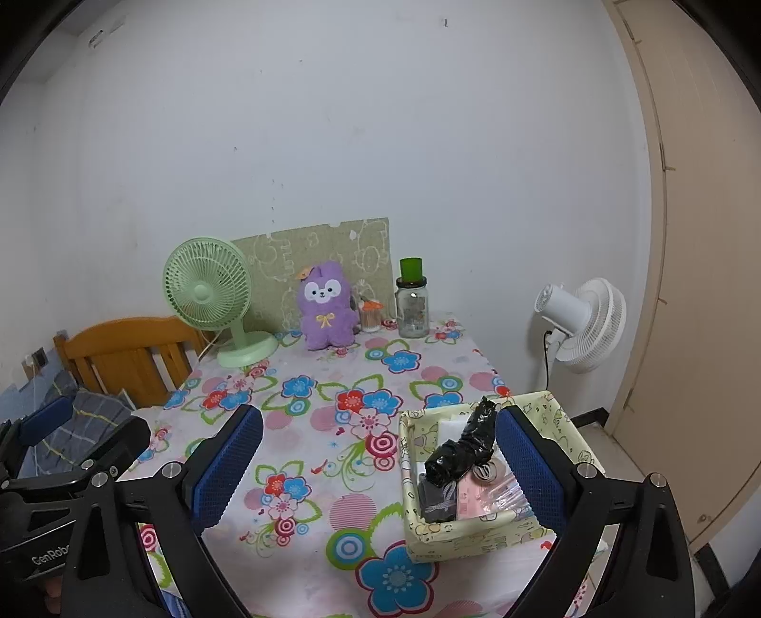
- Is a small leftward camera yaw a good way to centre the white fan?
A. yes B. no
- B
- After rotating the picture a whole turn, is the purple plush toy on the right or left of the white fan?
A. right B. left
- B
